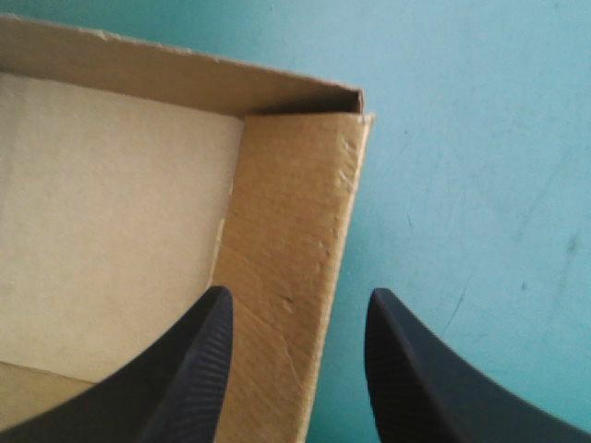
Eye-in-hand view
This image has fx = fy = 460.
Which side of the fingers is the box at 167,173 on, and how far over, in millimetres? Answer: Left: 78 mm
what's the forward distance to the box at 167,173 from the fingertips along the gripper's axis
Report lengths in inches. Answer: About 6.2 in
